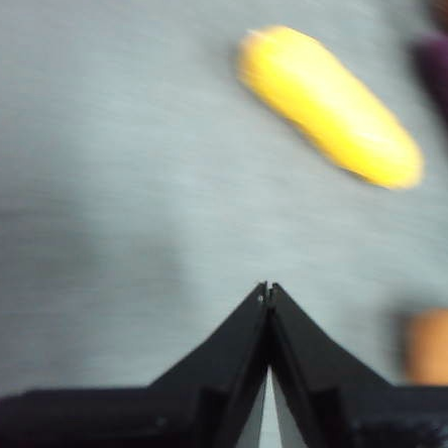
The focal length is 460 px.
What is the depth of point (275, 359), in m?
0.11
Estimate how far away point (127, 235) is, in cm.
23.0
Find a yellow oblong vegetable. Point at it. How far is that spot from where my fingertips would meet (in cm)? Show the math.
Where the fingertips would meet: pixel (267, 298), depth ~ 13.3 cm
Yellow oblong vegetable: pixel (286, 65), depth ~ 28.0 cm
Forward = object depth - fingertip depth = 28.0 - 13.3 = 14.7 cm
Right of the fingertips ~ 1.1 cm
Down from the fingertips ~ -11.3 cm
Distance = sqrt(forward**2 + right**2 + down**2) = sqrt(14.7**2 + 1.1**2 + (-11.3)**2) = 18.6 cm
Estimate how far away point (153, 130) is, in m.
0.26
